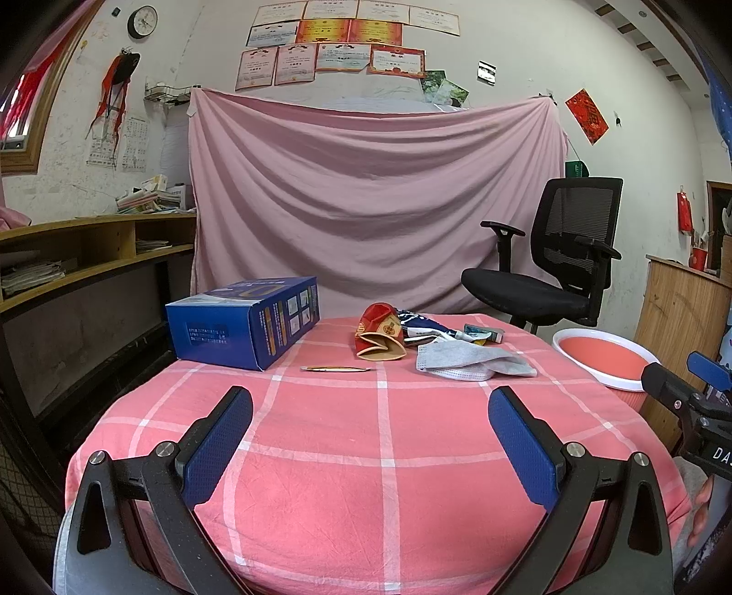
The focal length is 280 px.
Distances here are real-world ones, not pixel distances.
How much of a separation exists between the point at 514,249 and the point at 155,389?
1404mm

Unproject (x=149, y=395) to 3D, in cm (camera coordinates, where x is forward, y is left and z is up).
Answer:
(21.7, 22.7, -9.0)

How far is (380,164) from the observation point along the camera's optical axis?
3.608 ft

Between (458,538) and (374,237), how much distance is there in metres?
1.15

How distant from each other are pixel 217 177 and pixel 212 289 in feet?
1.61

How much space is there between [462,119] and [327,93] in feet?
2.11

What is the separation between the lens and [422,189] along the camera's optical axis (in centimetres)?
113.2

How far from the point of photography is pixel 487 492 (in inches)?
5.63

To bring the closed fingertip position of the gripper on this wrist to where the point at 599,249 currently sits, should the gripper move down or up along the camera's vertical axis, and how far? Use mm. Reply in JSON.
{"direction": "up", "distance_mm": 209}

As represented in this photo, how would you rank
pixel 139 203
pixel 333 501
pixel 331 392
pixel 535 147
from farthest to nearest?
pixel 535 147, pixel 139 203, pixel 331 392, pixel 333 501

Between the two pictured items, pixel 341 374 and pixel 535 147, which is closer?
pixel 341 374

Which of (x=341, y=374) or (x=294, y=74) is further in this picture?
(x=294, y=74)

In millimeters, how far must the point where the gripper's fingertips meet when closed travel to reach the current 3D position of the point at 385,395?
141

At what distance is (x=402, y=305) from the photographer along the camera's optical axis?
1.23 meters

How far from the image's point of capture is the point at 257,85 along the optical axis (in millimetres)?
964

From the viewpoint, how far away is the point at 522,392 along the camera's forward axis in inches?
10.03

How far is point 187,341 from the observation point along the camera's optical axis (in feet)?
0.96

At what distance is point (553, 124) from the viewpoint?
40.74 inches

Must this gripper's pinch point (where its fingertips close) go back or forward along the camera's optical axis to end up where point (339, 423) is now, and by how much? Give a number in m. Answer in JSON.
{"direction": "forward", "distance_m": 0.094}

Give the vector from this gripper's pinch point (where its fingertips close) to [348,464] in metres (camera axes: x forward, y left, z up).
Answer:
(0.049, 0.013, -0.076)

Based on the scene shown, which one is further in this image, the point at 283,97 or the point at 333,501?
the point at 283,97

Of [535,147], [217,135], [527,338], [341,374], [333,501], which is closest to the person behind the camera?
[333,501]

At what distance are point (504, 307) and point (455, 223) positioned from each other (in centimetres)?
55.3

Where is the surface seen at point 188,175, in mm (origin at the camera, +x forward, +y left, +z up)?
(1016, 843, 628)

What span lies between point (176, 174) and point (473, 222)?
1.45 metres

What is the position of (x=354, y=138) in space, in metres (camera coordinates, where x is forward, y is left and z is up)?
(1.044, 0.056, 0.729)

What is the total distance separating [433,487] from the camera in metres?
0.15
